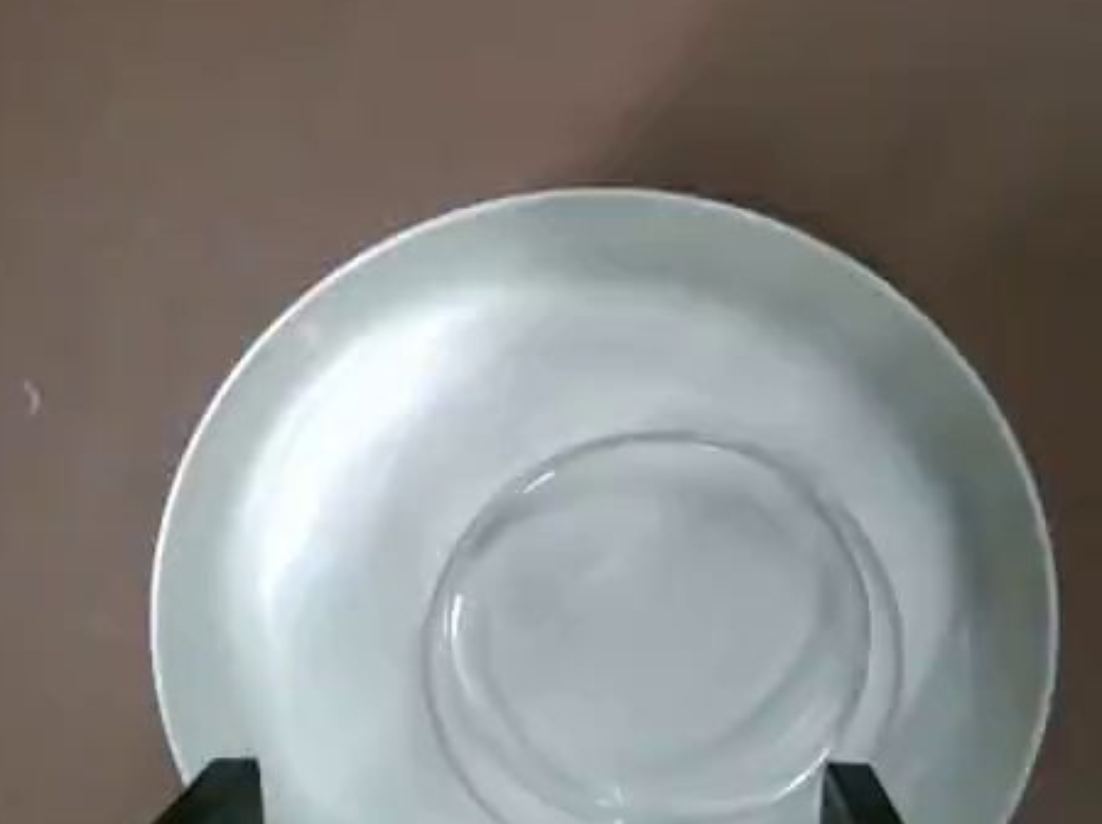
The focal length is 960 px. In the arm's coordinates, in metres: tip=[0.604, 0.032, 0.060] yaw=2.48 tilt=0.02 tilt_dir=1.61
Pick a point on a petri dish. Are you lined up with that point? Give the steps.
Petri dish: pixel (658, 631)
Going straight down, the gripper lands at: (561, 663)
Offset right in the image ≈ 0.021 m
Offset up in the image ≈ 0.007 m
Image right, in the arm's axes = (cos(yaw), sin(yaw)) = (cos(2.48), sin(2.48)) = (-0.789, 0.614)
Image up, in the arm's axes = (-sin(yaw), cos(yaw)) = (-0.614, -0.789)
Move = offset right * image right + offset up * image up = 0.021 * (-0.789, 0.614) + 0.007 * (-0.614, -0.789) = (-0.021, 0.007) m
Target = tip + move = (0.604, 0.032) + (-0.021, 0.007) = (0.583, 0.039) m
Distance to move = sqrt((-0.021)^2 + 0.007^2) = 0.022 m
Lined up (within 0.02 m)? 0.022 >= 0.02, so no
